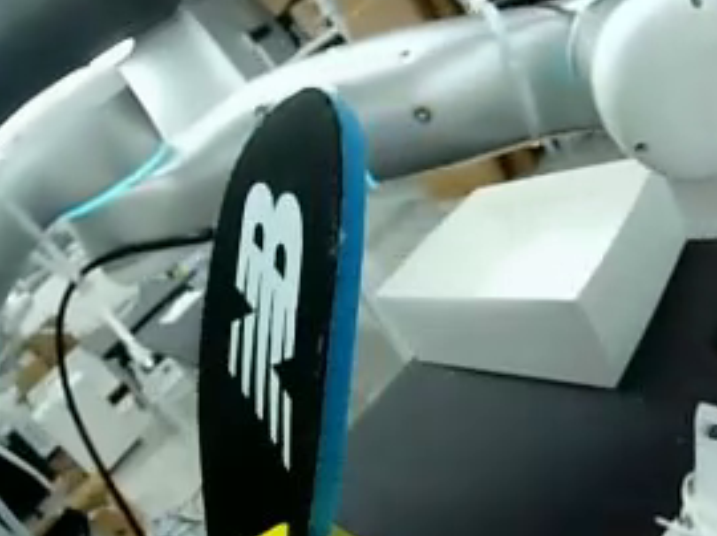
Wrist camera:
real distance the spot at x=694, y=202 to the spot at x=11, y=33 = 5.12 m
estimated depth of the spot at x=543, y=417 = 0.64 m
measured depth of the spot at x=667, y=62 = 0.21 m
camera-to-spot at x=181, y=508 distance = 2.60 m
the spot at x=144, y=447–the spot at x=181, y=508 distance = 1.11 m
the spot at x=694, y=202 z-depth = 2.16 m
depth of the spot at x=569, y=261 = 0.62 m
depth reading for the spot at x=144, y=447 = 3.56 m
